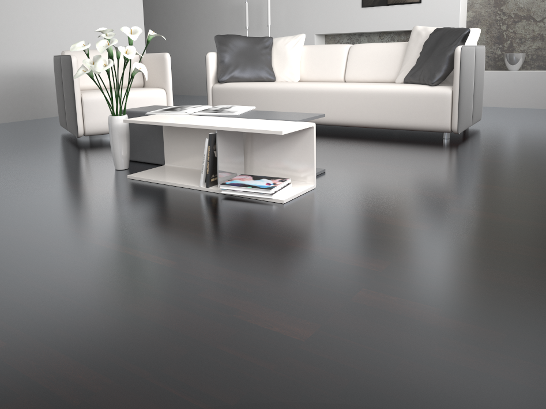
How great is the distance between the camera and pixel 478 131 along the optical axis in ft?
12.9

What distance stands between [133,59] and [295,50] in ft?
4.84

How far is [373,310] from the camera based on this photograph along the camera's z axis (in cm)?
131

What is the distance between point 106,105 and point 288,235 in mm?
2471

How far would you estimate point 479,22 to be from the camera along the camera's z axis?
5.60m

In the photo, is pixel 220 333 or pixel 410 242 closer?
pixel 220 333

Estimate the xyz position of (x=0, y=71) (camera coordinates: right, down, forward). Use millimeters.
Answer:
(-2730, -1323, 4940)

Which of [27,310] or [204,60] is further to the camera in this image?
[204,60]

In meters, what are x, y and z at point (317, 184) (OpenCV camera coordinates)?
(0.22, -0.10, 2.48)

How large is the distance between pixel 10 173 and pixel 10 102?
2.66 m

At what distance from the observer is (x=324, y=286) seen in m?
1.44

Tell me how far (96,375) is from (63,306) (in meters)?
0.35

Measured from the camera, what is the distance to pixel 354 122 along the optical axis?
3.88 metres

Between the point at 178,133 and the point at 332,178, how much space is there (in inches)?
35.0

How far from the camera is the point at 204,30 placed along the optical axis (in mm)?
7520

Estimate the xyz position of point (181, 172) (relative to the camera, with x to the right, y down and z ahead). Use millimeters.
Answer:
(-489, -172, 2721)

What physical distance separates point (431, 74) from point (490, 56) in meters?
2.57

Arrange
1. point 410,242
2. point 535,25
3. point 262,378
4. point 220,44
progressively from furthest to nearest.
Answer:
point 535,25
point 220,44
point 410,242
point 262,378

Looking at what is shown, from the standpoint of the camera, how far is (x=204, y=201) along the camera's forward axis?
2.24 m

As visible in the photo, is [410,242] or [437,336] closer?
[437,336]

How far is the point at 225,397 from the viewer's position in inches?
39.5

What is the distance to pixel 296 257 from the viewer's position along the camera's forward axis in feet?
5.37

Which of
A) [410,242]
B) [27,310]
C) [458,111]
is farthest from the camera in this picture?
[458,111]
